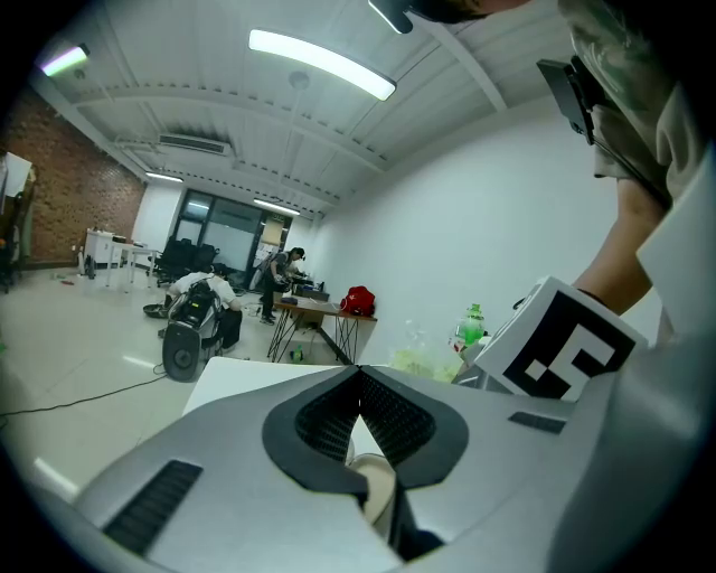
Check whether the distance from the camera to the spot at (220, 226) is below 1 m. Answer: No.
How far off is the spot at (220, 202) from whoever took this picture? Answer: Approximately 3.59 m.
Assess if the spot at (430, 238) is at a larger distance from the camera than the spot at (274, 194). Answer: No.
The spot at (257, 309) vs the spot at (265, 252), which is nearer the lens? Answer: The spot at (257, 309).
